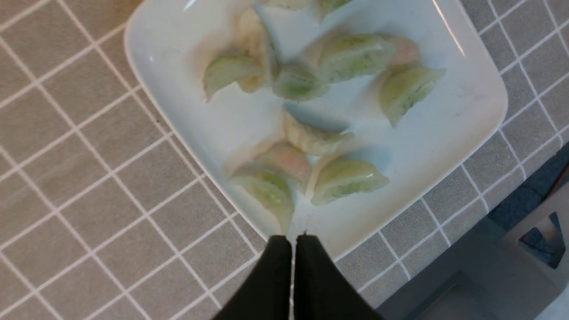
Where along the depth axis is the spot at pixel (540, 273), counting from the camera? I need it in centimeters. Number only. 53.3
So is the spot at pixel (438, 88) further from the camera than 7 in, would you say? yep
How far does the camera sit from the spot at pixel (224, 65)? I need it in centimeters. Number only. 27.1
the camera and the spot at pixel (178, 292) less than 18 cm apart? nope
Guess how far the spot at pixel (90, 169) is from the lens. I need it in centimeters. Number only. 28.8
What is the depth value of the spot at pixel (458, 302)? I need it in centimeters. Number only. 50.2
